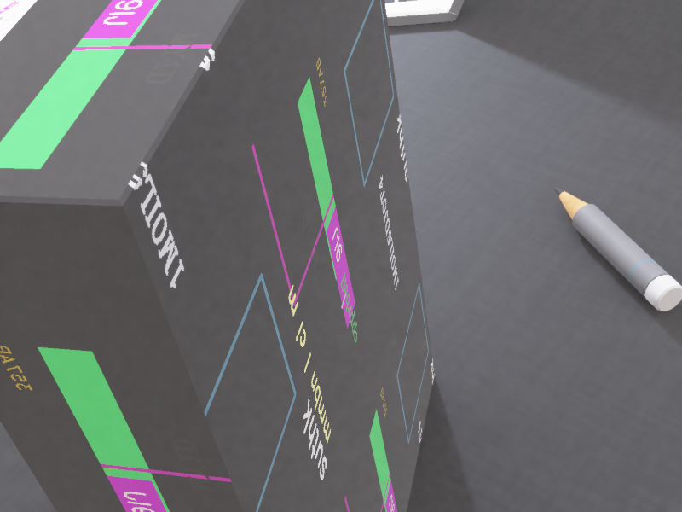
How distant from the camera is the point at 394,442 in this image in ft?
1.319

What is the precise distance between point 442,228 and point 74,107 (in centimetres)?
39.7

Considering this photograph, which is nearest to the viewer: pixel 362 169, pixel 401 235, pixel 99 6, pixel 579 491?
pixel 99 6

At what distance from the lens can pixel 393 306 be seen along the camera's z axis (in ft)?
1.275

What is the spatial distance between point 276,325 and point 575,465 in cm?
23.9

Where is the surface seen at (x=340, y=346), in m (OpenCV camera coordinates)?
(0.000, 0.030, 0.313)

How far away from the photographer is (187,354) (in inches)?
7.80

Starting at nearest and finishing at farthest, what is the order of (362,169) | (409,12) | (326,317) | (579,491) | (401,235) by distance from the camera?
(326,317)
(362,169)
(401,235)
(579,491)
(409,12)

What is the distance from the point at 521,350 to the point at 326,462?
217mm

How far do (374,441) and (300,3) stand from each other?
6.98 inches

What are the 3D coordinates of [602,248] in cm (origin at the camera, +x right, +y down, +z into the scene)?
(14.3, -0.4, 52.6)

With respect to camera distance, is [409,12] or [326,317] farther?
[409,12]

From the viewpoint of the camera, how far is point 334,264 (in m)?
0.302

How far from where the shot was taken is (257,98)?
0.231 m

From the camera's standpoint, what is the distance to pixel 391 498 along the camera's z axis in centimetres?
40.2

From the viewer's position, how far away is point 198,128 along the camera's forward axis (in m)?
0.198

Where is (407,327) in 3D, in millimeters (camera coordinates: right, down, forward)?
(29, 31, 417)

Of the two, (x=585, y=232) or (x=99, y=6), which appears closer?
(x=99, y=6)

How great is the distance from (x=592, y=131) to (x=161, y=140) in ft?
1.589

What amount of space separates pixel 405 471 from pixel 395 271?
0.321 ft

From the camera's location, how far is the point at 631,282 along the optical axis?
0.509m

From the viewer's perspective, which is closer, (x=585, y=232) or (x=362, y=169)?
(x=362, y=169)

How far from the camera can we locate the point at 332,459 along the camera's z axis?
310 mm
